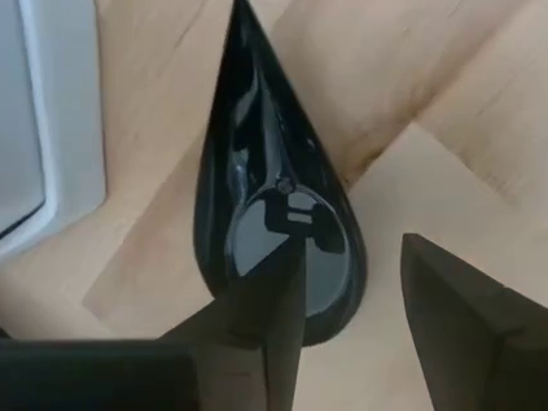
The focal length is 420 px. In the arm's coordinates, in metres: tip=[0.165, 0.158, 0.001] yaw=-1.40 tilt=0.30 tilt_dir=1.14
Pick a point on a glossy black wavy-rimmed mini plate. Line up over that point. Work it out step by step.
Glossy black wavy-rimmed mini plate: pixel (272, 199)
Spot straight below the gripper: (357, 251)
Error right in the image ≈ -0.019 m
Error up in the image ≈ 0.014 m
Image right, in the arm's axes = (cos(yaw), sin(yaw)) = (cos(-1.40), sin(-1.40)) = (0.170, -0.985)
Image up, in the arm's axes = (-sin(yaw), cos(yaw)) = (0.985, 0.170)
Move = error right × image right + error up × image up = -0.019 × (0.170, -0.985) + 0.014 × (0.985, 0.170) = (0.011, 0.021) m
New position = tip + move = (0.165, 0.158) + (0.011, 0.021) = (0.176, 0.179) m
Distance to move = √(0.011² + 0.021²) = 0.024 m
Lined up already (within 0.02 m)? 0.024 ≥ 0.02, so no
